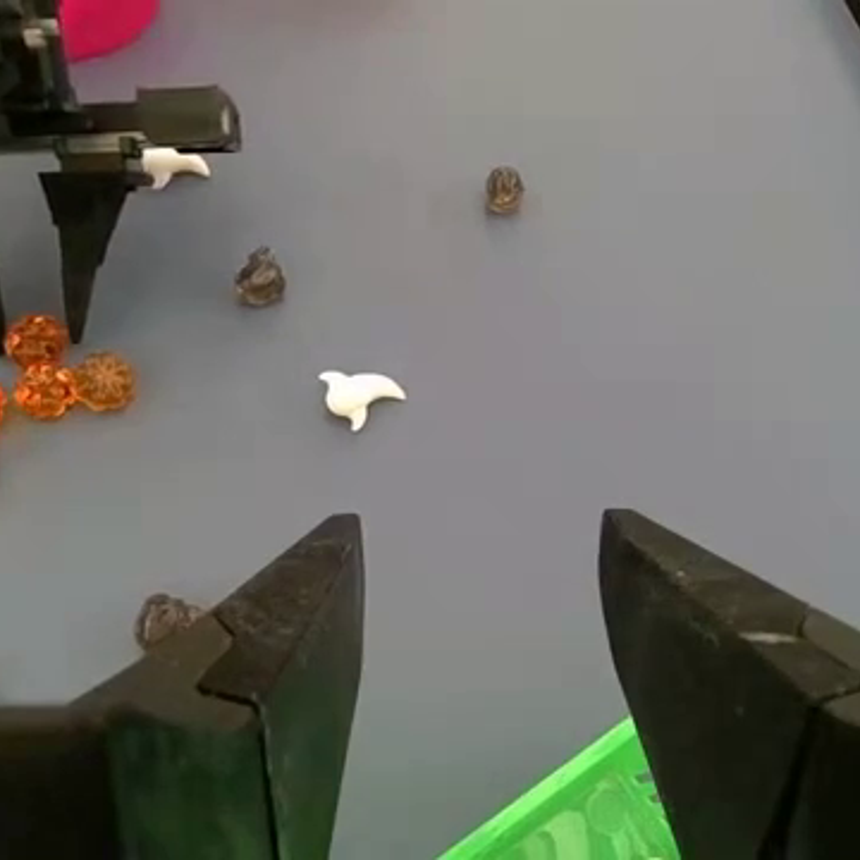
**Question:** To grab the green tray at (617, 825), should the gripper move toward the left or right side of the image?
**Answer:** right

**Question:** Which side of the image centre is crowded by the green tray at (617, 825), right or left?
**Answer:** right

